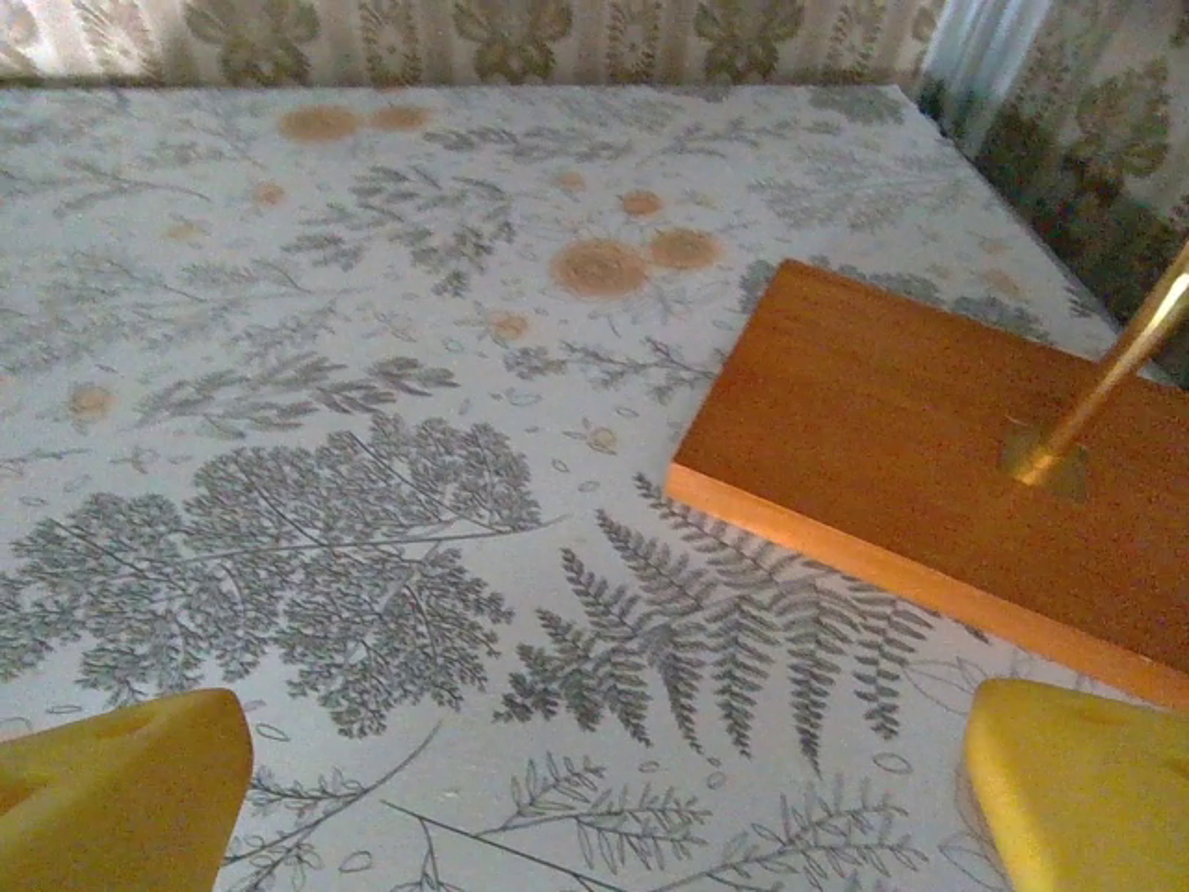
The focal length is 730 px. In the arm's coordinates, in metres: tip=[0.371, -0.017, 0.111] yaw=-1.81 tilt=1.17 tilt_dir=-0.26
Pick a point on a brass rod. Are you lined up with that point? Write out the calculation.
Brass rod: pixel (1113, 361)
Going straight down, the gripper lands at: (585, 880)
Offset right in the picture ≈ 0.145 m
Offset up in the picture ≈ 0.115 m
Picture right, in the arm's axes = (cos(yaw), sin(yaw)) = (cos(-1.81), sin(-1.81)) = (-0.237, -0.972)
Picture up, in the arm's axes = (-sin(yaw), cos(yaw)) = (0.972, -0.237)
Move = offset right × picture right + offset up × picture up = 0.145 × (-0.237, -0.972) + 0.115 × (0.972, -0.237) = (0.077, -0.168) m
Goal = tip + move = (0.371, -0.017) + (0.077, -0.168) = (0.448, -0.185) m
Length of the move = √(0.077² + (-0.168)²) = 0.185 m
Lined up (within 0.02 m)? 0.185 ≥ 0.02, so no
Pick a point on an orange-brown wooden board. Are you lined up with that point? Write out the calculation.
Orange-brown wooden board: pixel (931, 419)
Going straight down, the gripper lands at: (585, 880)
Offset right in the picture ≈ 0.116 m
Offset up in the picture ≈ 0.134 m
Picture right, in the arm's axes = (cos(yaw), sin(yaw)) = (cos(-1.81), sin(-1.81)) = (-0.237, -0.972)
Picture up, in the arm's axes = (-sin(yaw), cos(yaw)) = (0.972, -0.237)
Move = offset right × picture right + offset up × picture up = 0.116 × (-0.237, -0.972) + 0.134 × (0.972, -0.237) = (0.103, -0.145) m
Goal = tip + move = (0.371, -0.017) + (0.103, -0.145) = (0.474, -0.162) m
Length of the move = √(0.103² + (-0.145)²) = 0.178 m
Lined up (within 0.02 m)? 0.178 ≥ 0.02, so no
